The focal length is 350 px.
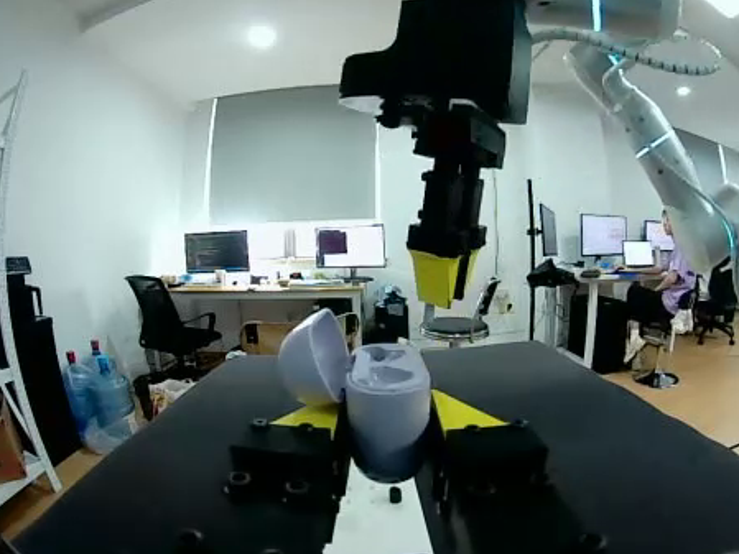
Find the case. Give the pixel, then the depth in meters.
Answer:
(390, 416), 0.094 meters

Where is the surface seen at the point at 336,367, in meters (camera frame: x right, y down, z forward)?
(-0.011, 0.029, 0.107)

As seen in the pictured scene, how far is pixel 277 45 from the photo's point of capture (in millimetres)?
2054

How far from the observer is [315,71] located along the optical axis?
2.543 m

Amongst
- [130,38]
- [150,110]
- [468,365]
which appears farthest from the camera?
[150,110]

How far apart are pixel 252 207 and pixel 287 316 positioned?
0.996 metres

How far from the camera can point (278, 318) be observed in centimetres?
272.8

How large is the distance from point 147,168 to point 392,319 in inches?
92.07

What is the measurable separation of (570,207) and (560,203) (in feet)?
0.374

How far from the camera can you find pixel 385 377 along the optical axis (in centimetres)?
10.1

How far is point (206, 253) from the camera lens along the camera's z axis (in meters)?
2.682

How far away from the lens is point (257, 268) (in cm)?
288.1

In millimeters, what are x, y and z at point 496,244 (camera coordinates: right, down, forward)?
(1116, -287, 2911)

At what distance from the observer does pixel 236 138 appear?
2838 mm

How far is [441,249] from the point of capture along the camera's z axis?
0.574ft

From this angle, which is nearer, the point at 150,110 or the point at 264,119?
the point at 150,110

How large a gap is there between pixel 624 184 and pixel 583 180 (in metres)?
0.540

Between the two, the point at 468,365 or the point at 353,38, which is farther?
the point at 353,38
